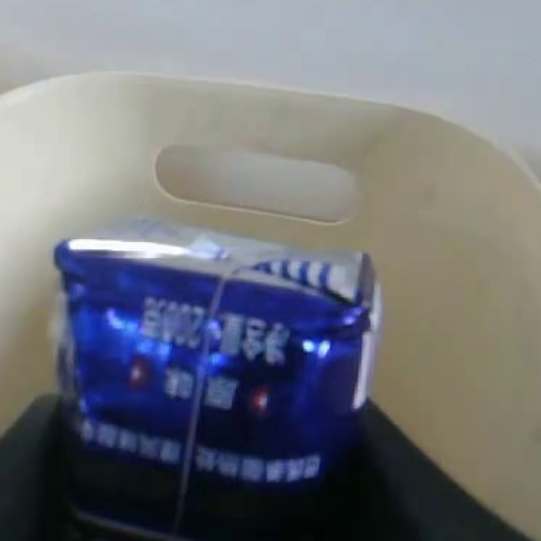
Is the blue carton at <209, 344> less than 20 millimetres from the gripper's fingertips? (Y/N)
N
